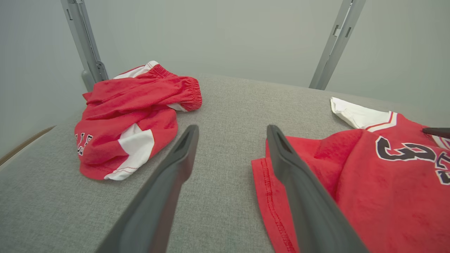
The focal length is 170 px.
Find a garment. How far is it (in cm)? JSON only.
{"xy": [127, 127], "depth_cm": 22.0}
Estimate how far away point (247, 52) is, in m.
0.690
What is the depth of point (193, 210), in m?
0.176
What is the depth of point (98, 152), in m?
0.183
